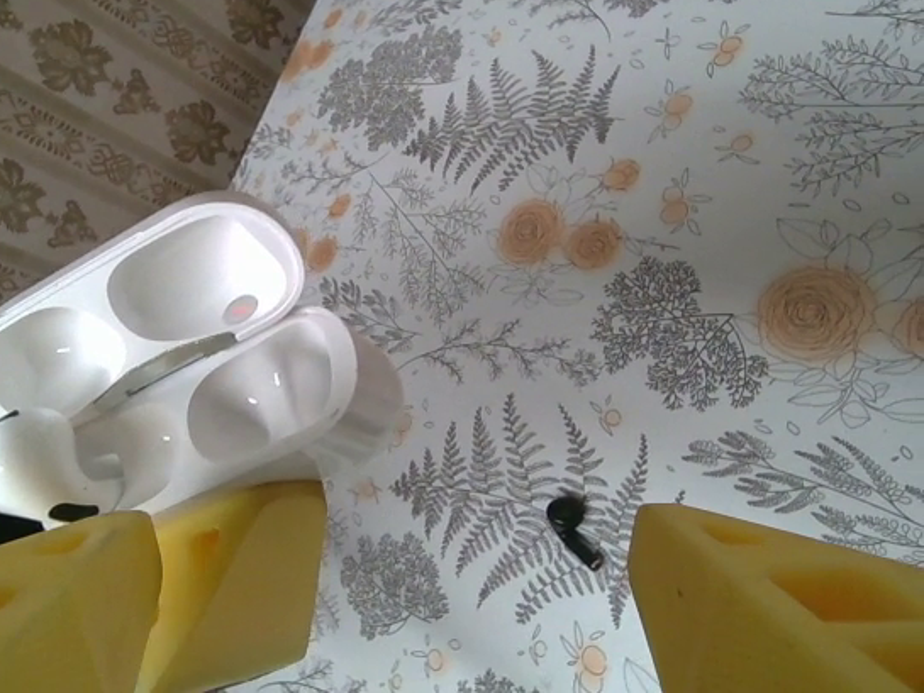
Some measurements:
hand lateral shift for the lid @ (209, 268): 1.3 inches to the left
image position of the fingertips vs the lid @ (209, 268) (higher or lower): Lower
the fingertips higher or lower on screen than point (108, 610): Higher
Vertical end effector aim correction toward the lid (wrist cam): Up
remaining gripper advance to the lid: 1.6 inches
